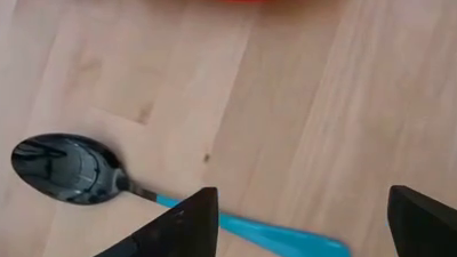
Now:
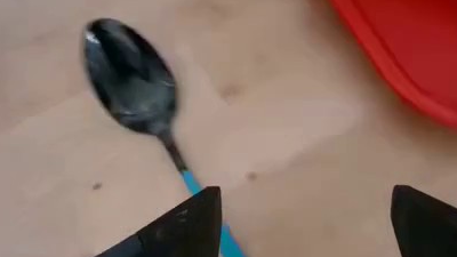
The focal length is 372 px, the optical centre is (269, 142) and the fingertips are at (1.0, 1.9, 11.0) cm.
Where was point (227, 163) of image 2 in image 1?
[183, 165]
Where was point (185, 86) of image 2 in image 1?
[114, 138]
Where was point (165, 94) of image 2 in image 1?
[100, 158]
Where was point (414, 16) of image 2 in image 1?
out of view
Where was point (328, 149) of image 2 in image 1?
[242, 88]
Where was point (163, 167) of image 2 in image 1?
[144, 207]
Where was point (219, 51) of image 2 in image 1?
[115, 93]
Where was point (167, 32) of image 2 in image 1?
[72, 114]
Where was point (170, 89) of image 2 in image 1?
[102, 153]
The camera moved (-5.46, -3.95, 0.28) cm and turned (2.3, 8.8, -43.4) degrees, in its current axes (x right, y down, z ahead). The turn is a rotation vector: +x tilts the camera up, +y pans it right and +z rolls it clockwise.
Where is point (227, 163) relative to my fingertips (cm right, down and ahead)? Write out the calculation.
Same point in image 1: (183, 165)
Lens distortion: small
With the camera's turn undone = (183, 165) rotated by (-2.3, -8.8, 43.4) degrees = (128, 90)
Shift in x = 128 - 227 = -99 px
Pixels from centre = 128 - 269 = -141 px
Depth = (focal length × move right - pixels from centre × move ahead) / shift = (372 × (-5.46) - (-141) × 0.28) / (-99) = (-2031.12 - (-39.48)) / (-99) = -1991.64 / (-99) = 20.1 cm
Right of the camera = (x - centre x) × depth / focal length = (227 - 269) × 20.1 / 372 = -2.3 cm
Down from the camera = (y - centre y) × depth / focal length = (163 - 142) × 20.1 / 372 = 1.1 cm
From the fingertips = (right, down, depth) - fingertips = (-2.3, 1.1, 20.1) - (1.0, 1.9, 11.0) = (-3.3, -0.8, 9.1) cm
Is that point where the fingertips would close? no
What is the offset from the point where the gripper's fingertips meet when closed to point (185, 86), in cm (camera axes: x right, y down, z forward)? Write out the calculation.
Same point in image 1: (114, 138)
Lens distortion: small
With the camera's turn undone = (114, 138) rotated by (-2.3, -8.8, 43.4) degrees = (93, 18)
Shift in x = 93 - 185 = -92 px
Pixels from centre = 93 - 269 = -176 px
Depth = (focal length × move right - pixels from centre × move ahead) / shift = (372 × (-5.46) - (-176) × 0.28) / (-92) = (-2031.12 - (-49.28)) / (-92) = -1981.84 / (-92) = 21.5 cm
Right of the camera = (x - centre x) × depth / focal length = (185 - 269) × 21.5 / 372 = -4.9 cm
Down from the camera = (y - centre y) × depth / focal length = (86 - 142) × 21.5 / 372 = -3.2 cm
From the fingertips = (right, down, depth) - fingertips = (-4.9, -3.2, 21.5) - (1.0, 1.9, 11.0) = (-5.9, -5.1, 10.5) cm
Is that point where the fingertips would close? no
